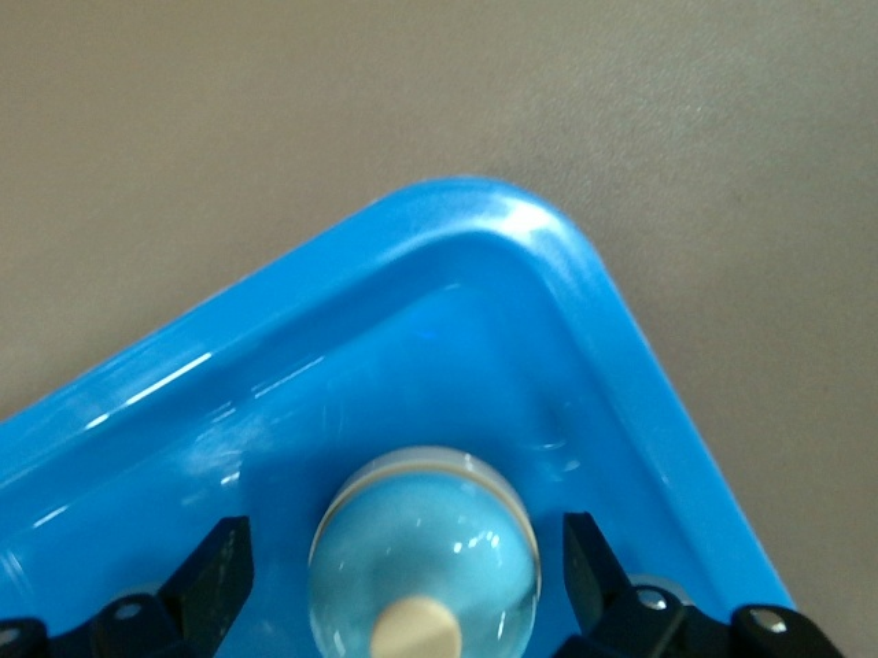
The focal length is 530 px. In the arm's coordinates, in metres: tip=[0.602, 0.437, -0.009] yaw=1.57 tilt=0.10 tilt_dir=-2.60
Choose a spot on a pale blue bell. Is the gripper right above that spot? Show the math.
Pale blue bell: at (421, 549)
Going straight down, the gripper lands at: (407, 524)
Gap right in the image ~ 0.008 m
Gap up in the image ~ 0.011 m, after correcting for the viewing angle (in raw pixels, the point is below the landing spot)
Image right, in the arm's axes = (cos(yaw), sin(yaw)) = (cos(1.57), sin(1.57)) = (0.001, 1.000)
Image up, in the arm's axes = (-sin(yaw), cos(yaw)) = (-1.000, 0.001)
Move = gap right * image right + gap up * image up = 0.008 * (0.001, 1.000) + 0.011 * (-1.000, 0.001) = (-0.011, 0.008) m
Target = tip + move = (0.602, 0.437) + (-0.011, 0.008) = (0.591, 0.445) m
Distance to move = sqrt((-0.011)**2 + 0.008**2) = 0.014 m
Lined up (within 0.02 m)? 0.014 < 0.02, so yes
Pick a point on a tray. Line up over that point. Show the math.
Tray: at (576, 274)
Going straight down, the gripper lands at: (407, 524)
Gap right in the image ~ 0.045 m
Gap up in the image ~ 0.073 m
Image right, in the arm's axes = (cos(yaw), sin(yaw)) = (cos(1.57), sin(1.57)) = (0.001, 1.000)
Image up, in the arm's axes = (-sin(yaw), cos(yaw)) = (-1.000, 0.001)
Move = gap right * image right + gap up * image up = 0.045 * (0.001, 1.000) + 0.073 * (-1.000, 0.001) = (-0.073, 0.045) m
Target = tip + move = (0.602, 0.437) + (-0.073, 0.045) = (0.529, 0.482) m
Distance to move = sqrt((-0.073)**2 + 0.045**2) = 0.086 m
Lined up already (within 0.02 m)? 0.086 >= 0.02, so no
